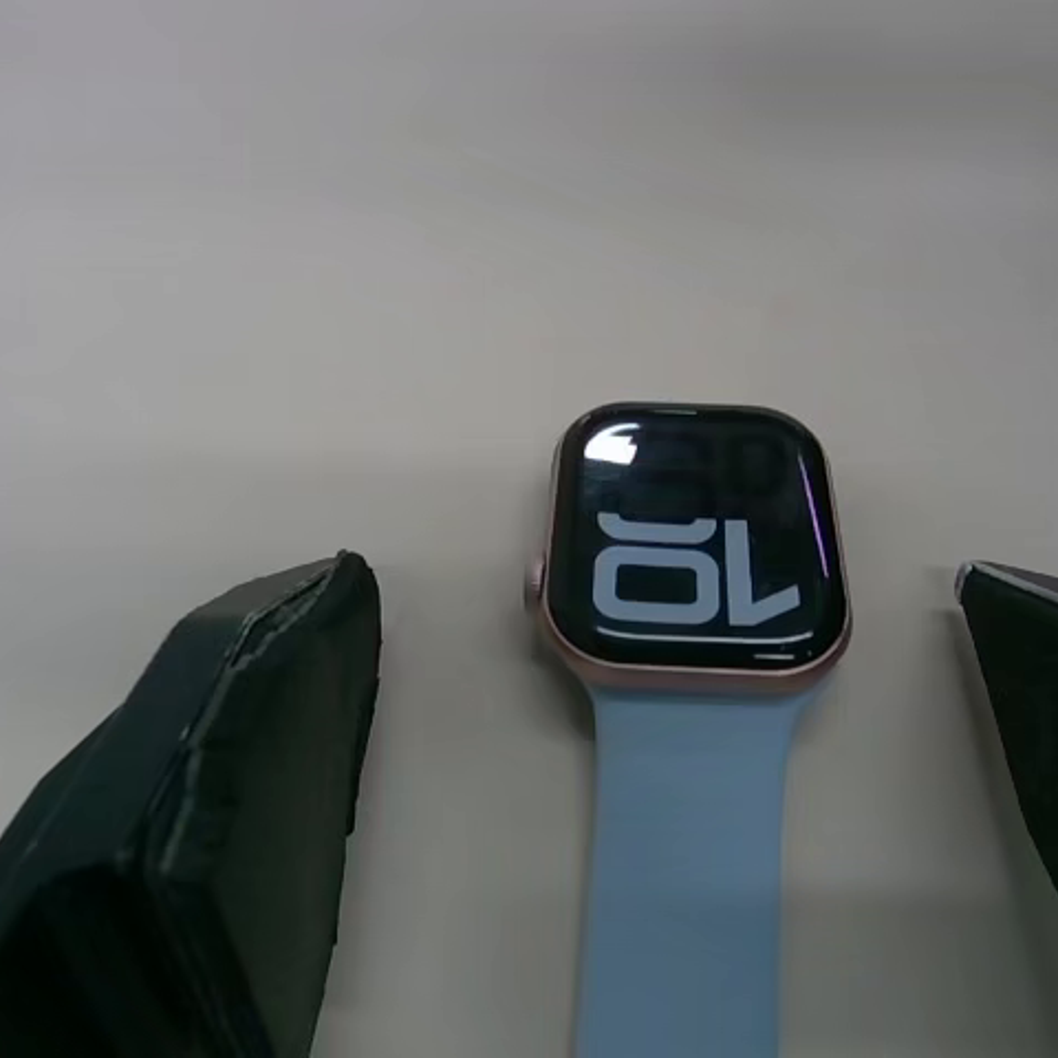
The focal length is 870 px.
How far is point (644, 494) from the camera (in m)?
0.10
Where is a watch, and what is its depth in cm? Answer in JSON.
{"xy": [686, 585], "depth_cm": 9.9}
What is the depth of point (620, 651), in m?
0.10
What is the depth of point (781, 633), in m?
0.10
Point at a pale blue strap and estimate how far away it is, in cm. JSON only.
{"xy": [686, 816], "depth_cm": 9.6}
